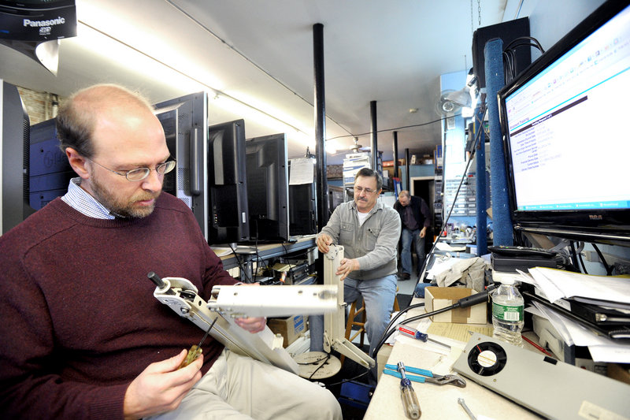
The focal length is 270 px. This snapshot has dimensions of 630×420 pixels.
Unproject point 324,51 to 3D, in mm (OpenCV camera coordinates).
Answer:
(128, -2063, 3504)

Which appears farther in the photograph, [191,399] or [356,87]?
[356,87]

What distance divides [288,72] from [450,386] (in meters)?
4.24

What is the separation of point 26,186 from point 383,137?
740 centimetres

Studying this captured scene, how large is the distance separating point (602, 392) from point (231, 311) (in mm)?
650

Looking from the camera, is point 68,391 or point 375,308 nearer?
point 68,391

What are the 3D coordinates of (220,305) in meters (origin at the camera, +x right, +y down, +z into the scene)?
(-0.20, 0.20, 0.56)

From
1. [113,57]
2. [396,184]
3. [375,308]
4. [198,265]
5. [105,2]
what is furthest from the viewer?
[396,184]

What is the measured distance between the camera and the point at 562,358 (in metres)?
0.57

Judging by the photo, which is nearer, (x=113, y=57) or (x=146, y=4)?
(x=146, y=4)

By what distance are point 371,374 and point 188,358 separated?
151 centimetres

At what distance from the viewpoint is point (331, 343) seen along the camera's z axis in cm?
160

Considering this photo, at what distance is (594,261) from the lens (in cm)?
95

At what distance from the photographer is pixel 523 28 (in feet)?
4.61

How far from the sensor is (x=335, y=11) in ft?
8.99

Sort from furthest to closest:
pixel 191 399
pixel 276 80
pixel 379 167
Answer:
1. pixel 379 167
2. pixel 276 80
3. pixel 191 399

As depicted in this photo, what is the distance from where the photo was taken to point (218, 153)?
4.81 ft

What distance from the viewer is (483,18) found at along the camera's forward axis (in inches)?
116

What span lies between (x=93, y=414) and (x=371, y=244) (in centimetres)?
187

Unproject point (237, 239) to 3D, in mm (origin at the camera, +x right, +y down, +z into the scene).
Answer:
(-430, 166, 1489)

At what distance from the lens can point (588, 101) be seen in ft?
2.01

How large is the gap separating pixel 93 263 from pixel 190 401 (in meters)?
0.45

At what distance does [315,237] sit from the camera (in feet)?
7.30
